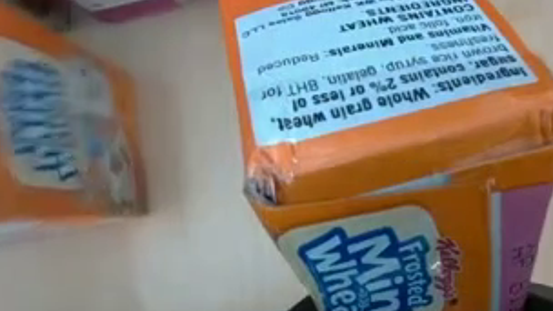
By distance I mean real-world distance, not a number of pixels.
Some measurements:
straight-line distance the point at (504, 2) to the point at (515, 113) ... 39.8 cm.
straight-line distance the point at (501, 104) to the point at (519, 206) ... 1.4 cm.
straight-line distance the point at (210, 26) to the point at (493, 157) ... 25.1 cm.
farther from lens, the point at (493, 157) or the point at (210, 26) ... The point at (210, 26).
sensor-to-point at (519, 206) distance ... 7.0 cm.
